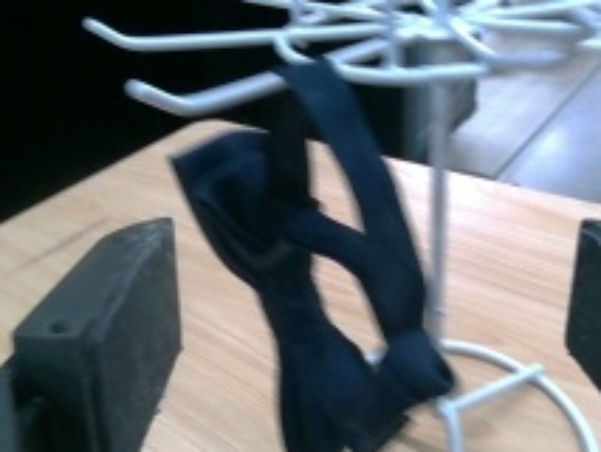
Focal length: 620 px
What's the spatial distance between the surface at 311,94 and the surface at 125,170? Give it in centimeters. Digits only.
47.6
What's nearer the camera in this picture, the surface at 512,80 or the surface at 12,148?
surface at 12,148
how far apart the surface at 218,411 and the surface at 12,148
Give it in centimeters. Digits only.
100.4
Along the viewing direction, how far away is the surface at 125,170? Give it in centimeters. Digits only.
58.1
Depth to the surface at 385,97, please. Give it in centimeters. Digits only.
152.6
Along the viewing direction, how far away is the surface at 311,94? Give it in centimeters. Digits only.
13.5
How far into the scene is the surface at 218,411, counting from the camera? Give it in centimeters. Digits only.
32.4
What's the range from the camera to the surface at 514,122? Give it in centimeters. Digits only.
211.4
